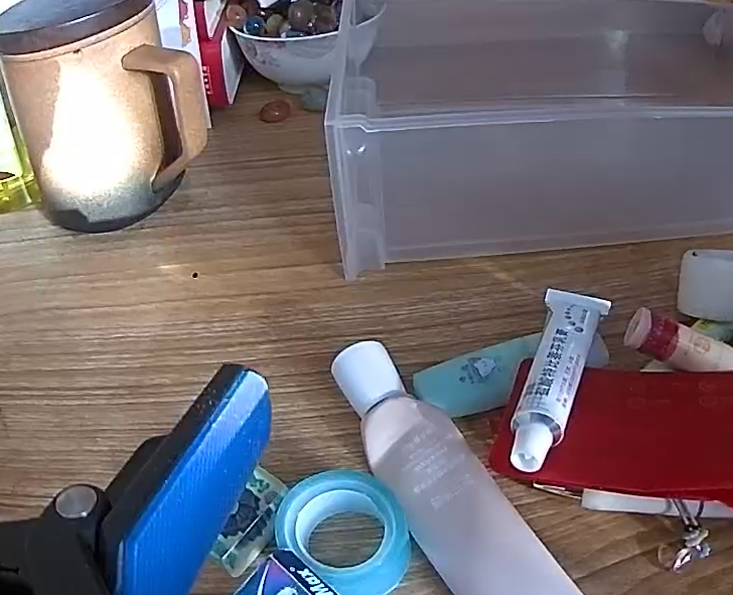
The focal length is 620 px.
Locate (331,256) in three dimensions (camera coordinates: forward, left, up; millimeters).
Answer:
(287, 16, 19)

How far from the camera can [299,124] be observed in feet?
1.236

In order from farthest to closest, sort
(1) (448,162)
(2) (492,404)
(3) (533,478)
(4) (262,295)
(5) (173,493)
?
(4) (262,295), (1) (448,162), (2) (492,404), (3) (533,478), (5) (173,493)

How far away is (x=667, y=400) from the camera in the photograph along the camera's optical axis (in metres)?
0.184

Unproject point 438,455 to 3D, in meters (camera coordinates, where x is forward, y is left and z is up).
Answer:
(0.192, -0.021, -0.050)

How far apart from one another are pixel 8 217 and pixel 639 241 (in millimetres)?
355

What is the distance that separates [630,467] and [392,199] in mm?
138

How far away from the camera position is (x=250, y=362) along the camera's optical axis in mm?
245

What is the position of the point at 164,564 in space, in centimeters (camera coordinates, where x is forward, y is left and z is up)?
(8.2, 3.1, -3.9)

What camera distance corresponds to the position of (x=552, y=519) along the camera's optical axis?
0.603ft

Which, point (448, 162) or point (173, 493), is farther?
point (448, 162)

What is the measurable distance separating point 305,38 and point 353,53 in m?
0.048

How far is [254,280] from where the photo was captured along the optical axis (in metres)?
0.279

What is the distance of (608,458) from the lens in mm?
172

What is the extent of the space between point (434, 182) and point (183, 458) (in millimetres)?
176

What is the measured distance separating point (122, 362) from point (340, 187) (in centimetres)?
11.9

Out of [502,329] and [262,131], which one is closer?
[502,329]

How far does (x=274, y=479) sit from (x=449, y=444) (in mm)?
58

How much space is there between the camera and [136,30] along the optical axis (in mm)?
257

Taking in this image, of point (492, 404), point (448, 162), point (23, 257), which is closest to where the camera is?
point (492, 404)

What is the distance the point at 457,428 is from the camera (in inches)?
7.70

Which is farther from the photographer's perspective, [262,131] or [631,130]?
[262,131]

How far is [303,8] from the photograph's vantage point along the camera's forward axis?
35.2cm
